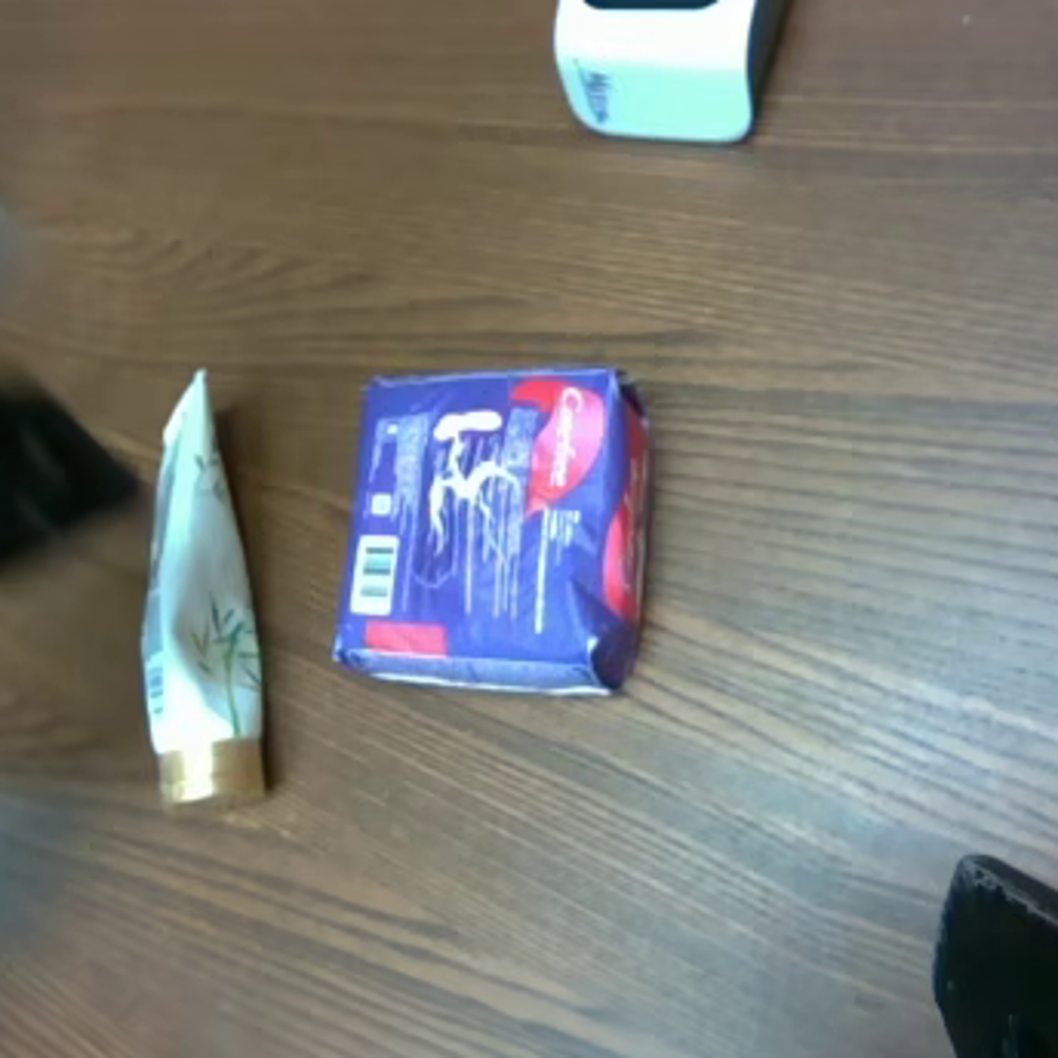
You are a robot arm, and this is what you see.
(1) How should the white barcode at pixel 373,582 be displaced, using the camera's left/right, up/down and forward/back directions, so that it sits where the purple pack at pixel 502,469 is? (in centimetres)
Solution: Right 5.3 cm / up 4.7 cm / back 2.1 cm
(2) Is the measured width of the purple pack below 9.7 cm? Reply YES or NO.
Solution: NO
